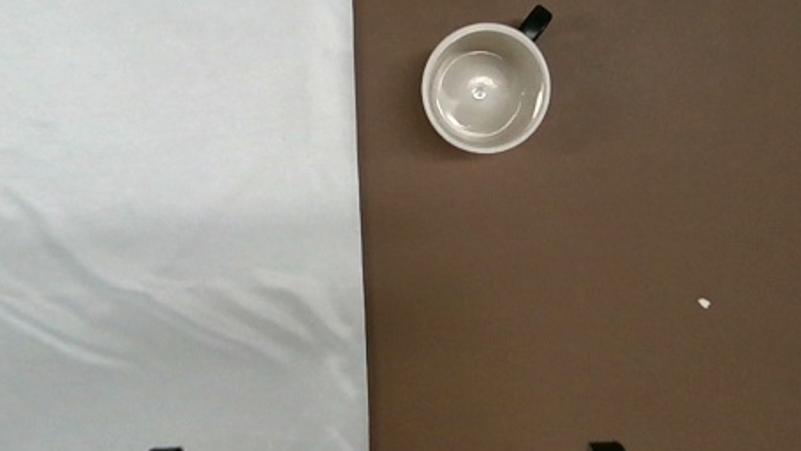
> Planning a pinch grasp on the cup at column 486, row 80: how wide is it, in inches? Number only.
4.0
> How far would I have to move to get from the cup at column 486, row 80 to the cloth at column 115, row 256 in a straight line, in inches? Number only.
14.4
